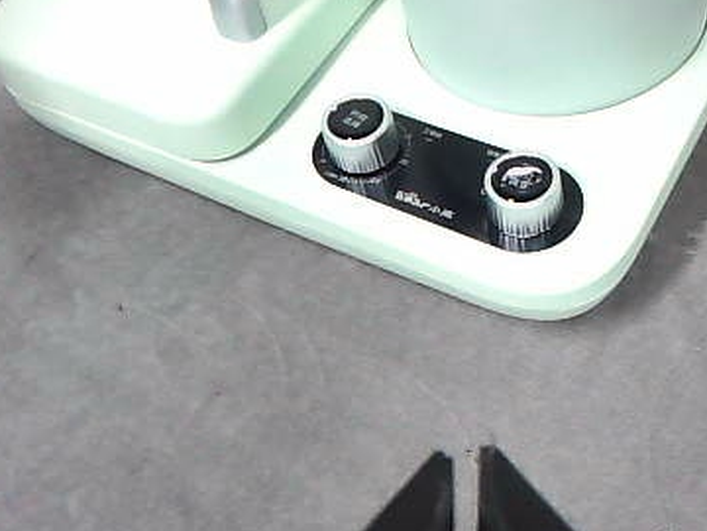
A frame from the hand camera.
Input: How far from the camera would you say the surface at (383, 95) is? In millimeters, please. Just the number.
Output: 440
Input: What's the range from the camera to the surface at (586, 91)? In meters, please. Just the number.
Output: 0.395
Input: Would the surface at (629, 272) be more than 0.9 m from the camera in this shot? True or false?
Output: false
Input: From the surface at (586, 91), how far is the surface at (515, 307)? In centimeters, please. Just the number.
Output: 10.6
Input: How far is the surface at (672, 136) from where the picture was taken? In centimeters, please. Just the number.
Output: 38.9
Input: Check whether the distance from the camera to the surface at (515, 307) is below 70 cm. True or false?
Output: true
